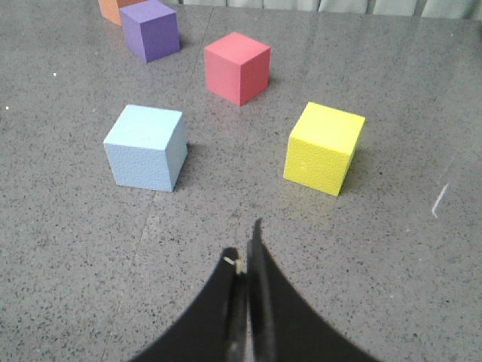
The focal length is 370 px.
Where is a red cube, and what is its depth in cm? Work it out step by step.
Pixel: (237, 67)
Opposite edges: (237, 32), (237, 105)
Size in the image = 105 - 32 = 73 px
Actual size ≈ 9.7 cm
Depth = focal length · actual size / size in the image = 370 · 9.7 / 73 = 49.2 cm
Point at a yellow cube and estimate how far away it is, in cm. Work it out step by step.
Pixel: (324, 148)
Opposite edges: (307, 187), (334, 108)
Size in the image = √((334 - 307)² + (187 - 108)²) = 83 px
Actual size ≈ 8.5 cm
Depth = focal length · actual size / size in the image = 370 · 8.5 / 83 = 37.9 cm
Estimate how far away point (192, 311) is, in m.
0.078
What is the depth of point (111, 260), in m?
0.325
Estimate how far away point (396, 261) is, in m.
0.330
